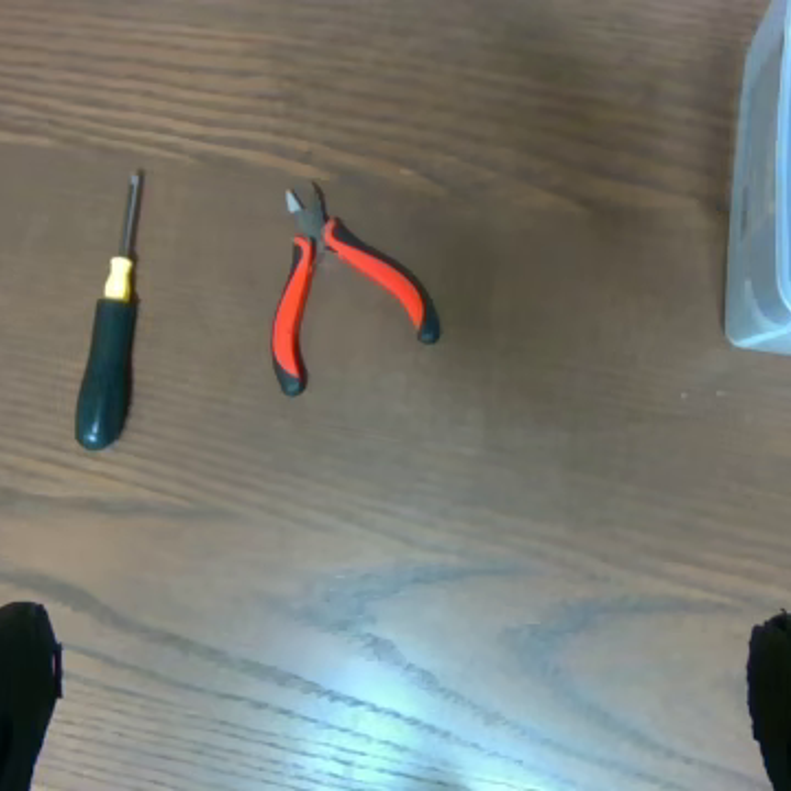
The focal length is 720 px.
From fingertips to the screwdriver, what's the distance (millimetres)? Around 304mm.
